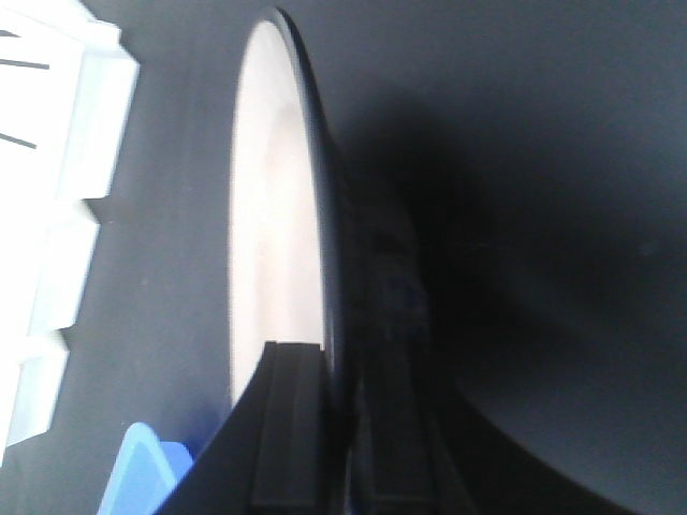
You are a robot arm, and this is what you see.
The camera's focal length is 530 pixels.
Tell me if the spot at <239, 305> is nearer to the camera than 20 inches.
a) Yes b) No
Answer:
a) Yes
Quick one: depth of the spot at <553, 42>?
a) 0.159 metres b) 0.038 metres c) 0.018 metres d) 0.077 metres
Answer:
a) 0.159 metres
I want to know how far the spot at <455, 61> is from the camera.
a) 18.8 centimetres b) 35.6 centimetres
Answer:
a) 18.8 centimetres
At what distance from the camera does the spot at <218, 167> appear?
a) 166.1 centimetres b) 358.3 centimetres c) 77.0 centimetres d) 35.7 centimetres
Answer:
d) 35.7 centimetres
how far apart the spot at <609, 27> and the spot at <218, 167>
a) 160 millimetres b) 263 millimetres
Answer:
b) 263 millimetres
